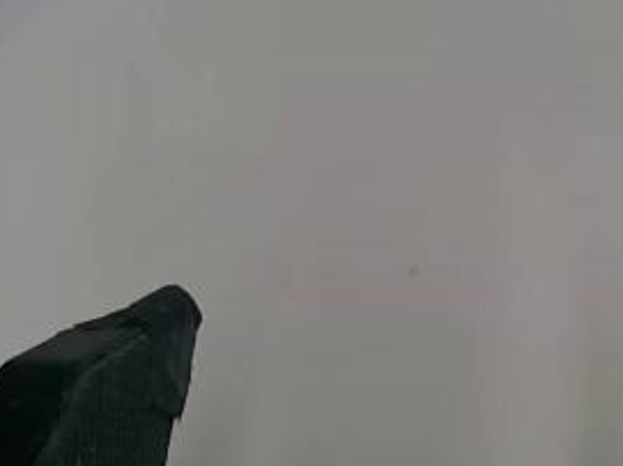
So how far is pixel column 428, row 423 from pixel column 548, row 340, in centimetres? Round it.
About 3 cm.
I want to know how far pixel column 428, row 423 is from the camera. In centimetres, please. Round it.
About 18 cm.
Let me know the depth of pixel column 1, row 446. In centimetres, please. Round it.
About 7 cm.
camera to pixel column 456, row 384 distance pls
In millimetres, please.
About 190 mm.
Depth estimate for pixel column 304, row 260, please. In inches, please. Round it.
About 9 in.
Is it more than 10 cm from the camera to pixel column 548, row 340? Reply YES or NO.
YES.
